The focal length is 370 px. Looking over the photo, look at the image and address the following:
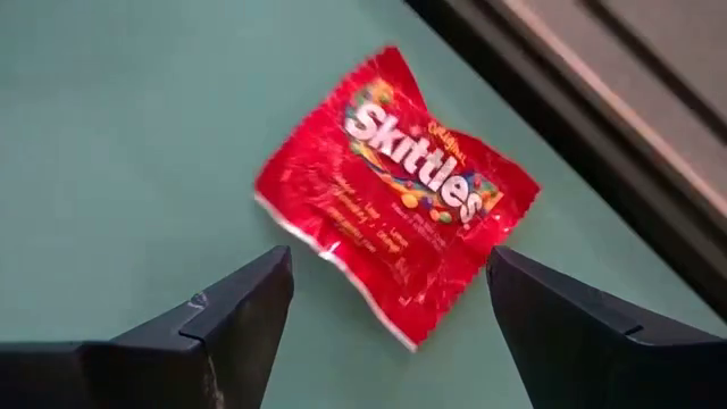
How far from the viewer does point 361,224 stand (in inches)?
4.89

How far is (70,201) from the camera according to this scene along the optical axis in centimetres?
12.3

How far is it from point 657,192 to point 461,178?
0.282ft

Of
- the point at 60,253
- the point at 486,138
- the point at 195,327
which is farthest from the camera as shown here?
the point at 486,138

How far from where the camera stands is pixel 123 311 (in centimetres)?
11.9

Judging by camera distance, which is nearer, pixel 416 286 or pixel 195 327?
pixel 195 327

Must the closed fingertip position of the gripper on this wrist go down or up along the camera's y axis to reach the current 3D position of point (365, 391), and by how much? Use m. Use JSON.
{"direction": "down", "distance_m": 0.043}

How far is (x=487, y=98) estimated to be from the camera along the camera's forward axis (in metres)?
0.152

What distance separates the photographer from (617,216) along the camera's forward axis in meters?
0.148

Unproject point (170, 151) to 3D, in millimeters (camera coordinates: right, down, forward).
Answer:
(-68, -19, 131)

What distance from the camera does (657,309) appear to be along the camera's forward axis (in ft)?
0.467

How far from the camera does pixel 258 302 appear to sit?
0.078 meters

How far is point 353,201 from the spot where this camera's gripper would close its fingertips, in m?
0.029

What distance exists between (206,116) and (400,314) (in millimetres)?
99

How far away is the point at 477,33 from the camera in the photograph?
0.155 metres

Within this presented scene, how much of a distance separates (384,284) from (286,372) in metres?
0.043

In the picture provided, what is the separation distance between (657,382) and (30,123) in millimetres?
182

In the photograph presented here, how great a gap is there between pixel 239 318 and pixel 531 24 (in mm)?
162

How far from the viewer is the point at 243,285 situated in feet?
0.255

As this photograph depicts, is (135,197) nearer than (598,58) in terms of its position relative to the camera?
Yes

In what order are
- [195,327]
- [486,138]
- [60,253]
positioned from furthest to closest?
[486,138], [60,253], [195,327]

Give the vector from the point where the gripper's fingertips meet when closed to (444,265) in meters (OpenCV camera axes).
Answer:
(0.018, 0.002, 0.020)

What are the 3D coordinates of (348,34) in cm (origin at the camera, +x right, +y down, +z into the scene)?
(-0.6, -6.9, 14.9)

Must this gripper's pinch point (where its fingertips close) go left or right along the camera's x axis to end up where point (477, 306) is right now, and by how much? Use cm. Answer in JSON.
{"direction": "right", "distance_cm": 3.1}

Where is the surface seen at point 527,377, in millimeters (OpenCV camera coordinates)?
(39, 41, 88)

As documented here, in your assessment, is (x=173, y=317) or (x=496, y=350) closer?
(x=173, y=317)

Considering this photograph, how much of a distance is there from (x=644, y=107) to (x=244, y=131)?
0.165 m
